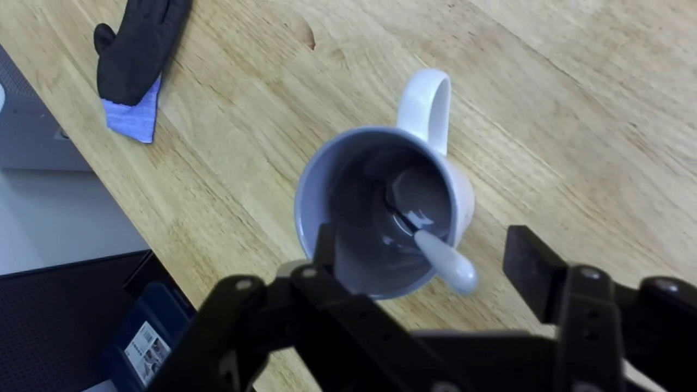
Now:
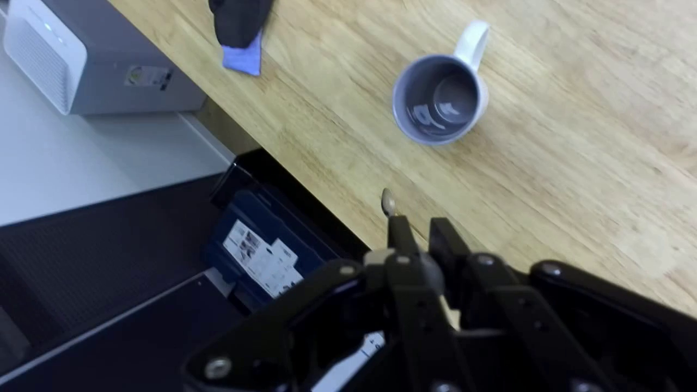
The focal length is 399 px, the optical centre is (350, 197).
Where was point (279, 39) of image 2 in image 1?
[181, 97]
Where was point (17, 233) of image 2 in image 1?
out of view
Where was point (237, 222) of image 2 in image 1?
[145, 324]
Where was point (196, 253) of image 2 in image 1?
[92, 356]
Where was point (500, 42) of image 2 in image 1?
[483, 129]
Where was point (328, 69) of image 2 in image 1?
[239, 145]
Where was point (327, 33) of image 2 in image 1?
[242, 95]
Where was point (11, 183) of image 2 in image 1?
out of view
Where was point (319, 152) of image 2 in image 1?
[218, 260]
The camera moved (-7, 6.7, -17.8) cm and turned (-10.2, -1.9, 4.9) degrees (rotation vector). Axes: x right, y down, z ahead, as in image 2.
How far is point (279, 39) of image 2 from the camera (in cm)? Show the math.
Match in image 1: (181, 97)
Lens distortion: small
Corrected for the turn = (181, 97) rotated by (10.2, 1.9, -4.9) degrees = (176, 35)
Disparity in x = 176 - 279 = -103 px
Pixels from centre = 176 - 350 = -174 px
Depth = (focal length · move right - pixels from centre · move ahead) / disparity = (399 · (-7) - (-174) · (-17.8)) / (-103) = (-2793 - 3097.2) / (-103) = -5890.2 / (-103) = 57.2 cm
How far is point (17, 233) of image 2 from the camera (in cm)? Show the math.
Match in image 1: out of view, so can't triangulate
Estimated depth ≈ 84.7 cm
